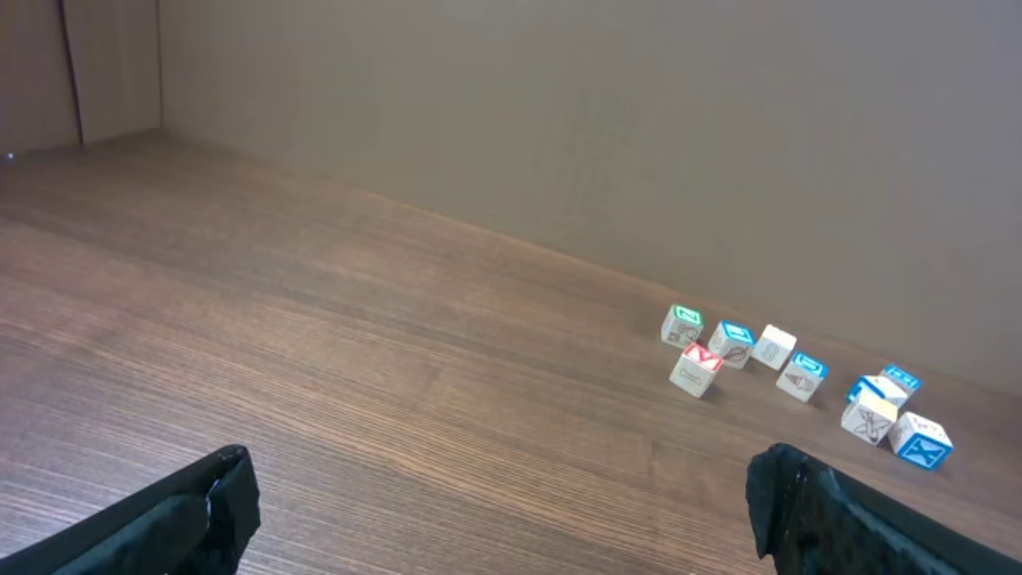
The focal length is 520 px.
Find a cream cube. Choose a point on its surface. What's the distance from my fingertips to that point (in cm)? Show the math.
Where the fingertips would meet: pixel (508, 472), depth ≈ 9.5 cm
Cream cube: pixel (682, 321), depth ≈ 49.6 cm
Forward = object depth − fingertip depth = 49.6 − 9.5 = 40.1 cm
Right of the fingertips ≈ 16.3 cm
Down from the fingertips ≈ -0.2 cm
Total distance = √(forward² + right² + down²) = √(40.1² + 16.3² + (-0.2)²) = 43.3 cm
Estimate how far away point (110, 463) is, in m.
0.255
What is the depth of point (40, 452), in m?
0.251
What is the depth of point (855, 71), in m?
0.496
